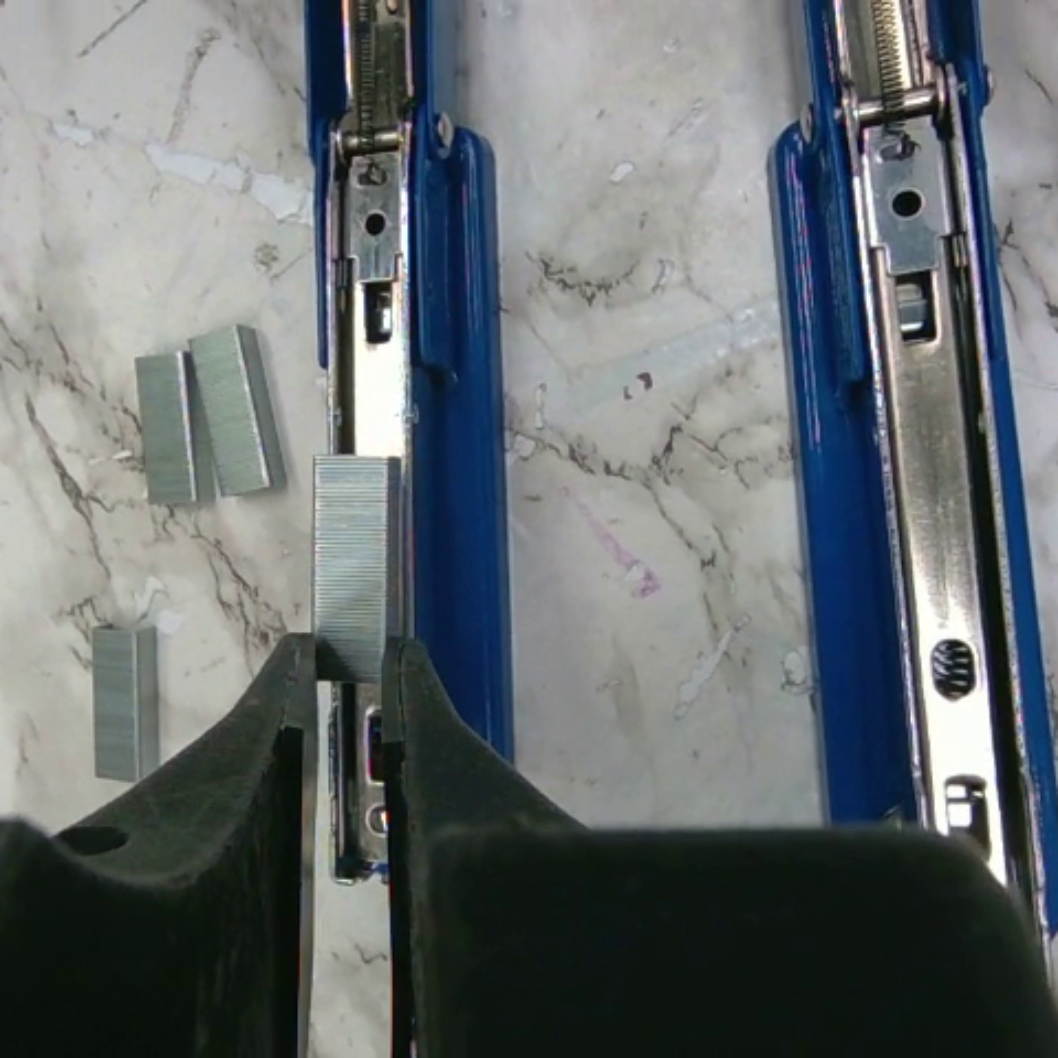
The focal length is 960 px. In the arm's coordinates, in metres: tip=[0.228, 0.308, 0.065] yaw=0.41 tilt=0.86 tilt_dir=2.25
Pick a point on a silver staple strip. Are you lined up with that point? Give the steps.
Silver staple strip: pixel (353, 479)
Going straight down, the gripper lands at: (449, 612)
Offset right in the picture: about 0.000 m
Offset up in the picture: about 0.027 m
Picture right, in the arm's axes = (cos(yaw), sin(yaw)) = (cos(0.41), sin(0.41)) = (0.917, 0.399)
Picture up, in the arm's axes = (-sin(yaw), cos(yaw)) = (-0.399, 0.917)
Move = offset right * picture right + offset up * picture up = 0.000 * (0.917, 0.399) + 0.027 * (-0.399, 0.917) = (-0.011, 0.025) m
Target = tip + move = (0.228, 0.308) + (-0.011, 0.025) = (0.217, 0.333) m
Length of the move = sqrt((-0.011)^2 + 0.025^2) = 0.027 m
Lined up (within 0.02 m)? 0.027 >= 0.02, so no
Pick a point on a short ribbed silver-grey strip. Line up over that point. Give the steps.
Short ribbed silver-grey strip: pixel (120, 644)
Going straight down, the gripper lands at: (449, 612)
Offset right in the picture: about -0.077 m
Offset up in the picture: about -0.009 m
Picture right, in the arm's axes = (cos(yaw), sin(yaw)) = (cos(0.41), sin(0.41)) = (0.917, 0.399)
Picture up, in the arm's axes = (-sin(yaw), cos(yaw)) = (-0.399, 0.917)
Move = offset right * picture right + offset up * picture up = -0.077 * (0.917, 0.399) + (-0.009) * (-0.399, 0.917) = (-0.067, -0.039) m
Target = tip + move = (0.228, 0.308) + (-0.067, -0.039) = (0.161, 0.269) m
Length of the move = sqrt((-0.067)^2 + (-0.039)^2) = 0.078 m
Lined up before the move (within 0.02 m)? 0.078 >= 0.02, so no
